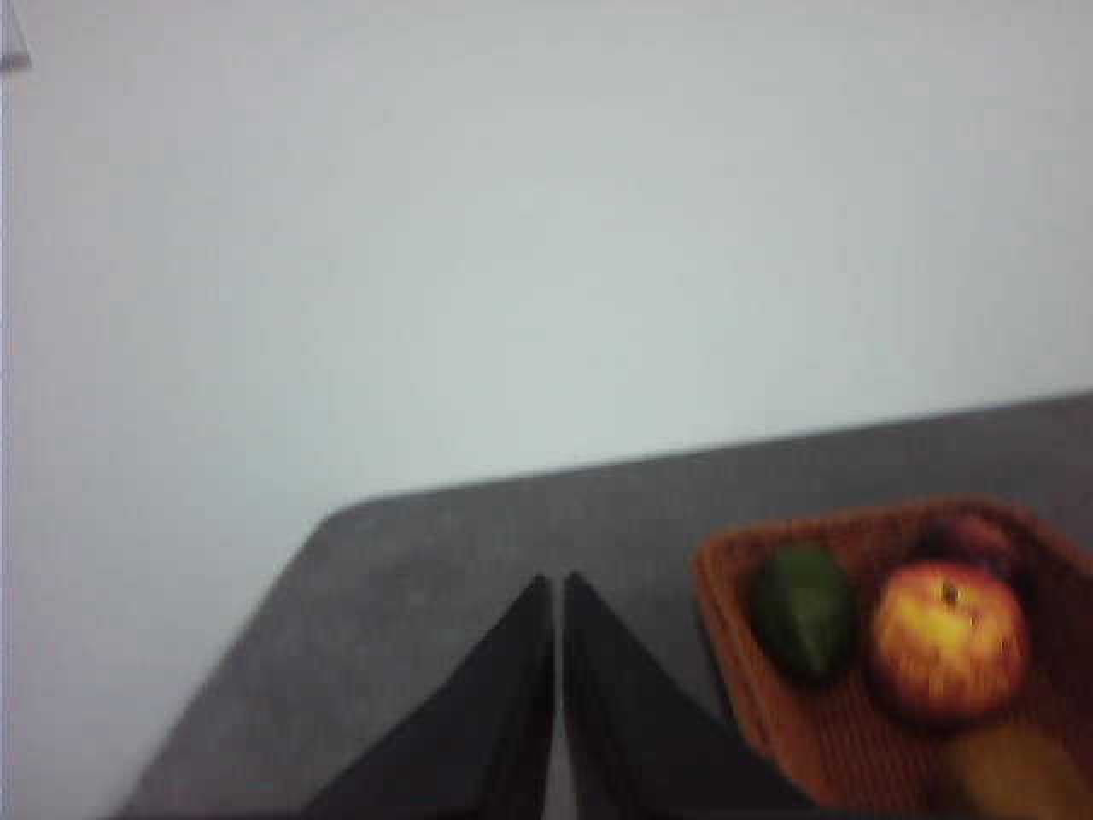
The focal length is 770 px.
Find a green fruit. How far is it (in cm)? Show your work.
Pixel: (805, 610)
Opposite edges: (801, 544), (801, 680)
Apparent size = 680 - 544 = 136 px
Real size ≈ 7.4 cm
Distance = focal length · real size / apparent size = 770 · 7.4 / 136 = 41.9 cm
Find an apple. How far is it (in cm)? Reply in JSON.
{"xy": [945, 643], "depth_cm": 34.2}
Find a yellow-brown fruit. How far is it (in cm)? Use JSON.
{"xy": [1010, 773], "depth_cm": 28.2}
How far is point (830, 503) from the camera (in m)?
0.62
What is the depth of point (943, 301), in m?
0.73
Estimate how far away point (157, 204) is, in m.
0.67
